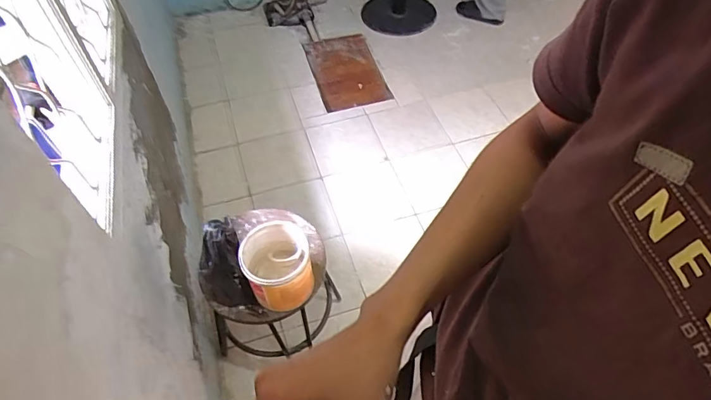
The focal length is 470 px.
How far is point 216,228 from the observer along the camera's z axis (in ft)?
3.305

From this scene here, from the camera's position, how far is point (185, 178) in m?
1.837

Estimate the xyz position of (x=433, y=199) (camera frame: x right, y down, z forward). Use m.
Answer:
(0.319, -0.004, 1.904)

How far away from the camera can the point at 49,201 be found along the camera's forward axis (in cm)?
68.9

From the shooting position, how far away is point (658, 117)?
20.9 cm

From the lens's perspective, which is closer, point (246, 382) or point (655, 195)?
point (655, 195)

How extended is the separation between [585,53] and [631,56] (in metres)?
0.079

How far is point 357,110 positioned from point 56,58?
137.9 cm

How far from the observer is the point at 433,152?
2.044m

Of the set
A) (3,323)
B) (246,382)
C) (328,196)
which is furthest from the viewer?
(328,196)

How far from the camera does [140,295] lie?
968 millimetres

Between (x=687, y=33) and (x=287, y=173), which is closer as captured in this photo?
(x=687, y=33)

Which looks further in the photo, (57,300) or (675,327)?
(57,300)

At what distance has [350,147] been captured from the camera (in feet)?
6.805

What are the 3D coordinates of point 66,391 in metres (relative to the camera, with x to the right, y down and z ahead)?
(-0.389, 0.257, 0.626)

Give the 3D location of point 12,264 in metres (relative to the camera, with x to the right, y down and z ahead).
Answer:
(-0.411, 0.078, 0.559)

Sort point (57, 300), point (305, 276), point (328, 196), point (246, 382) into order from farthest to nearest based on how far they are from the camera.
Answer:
1. point (328, 196)
2. point (246, 382)
3. point (305, 276)
4. point (57, 300)

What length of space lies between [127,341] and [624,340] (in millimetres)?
829

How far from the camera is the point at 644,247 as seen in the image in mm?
226

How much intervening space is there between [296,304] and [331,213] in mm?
800

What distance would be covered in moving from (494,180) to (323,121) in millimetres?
1808

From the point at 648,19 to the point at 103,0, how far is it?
1522 mm

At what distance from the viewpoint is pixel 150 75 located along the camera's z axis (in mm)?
1681
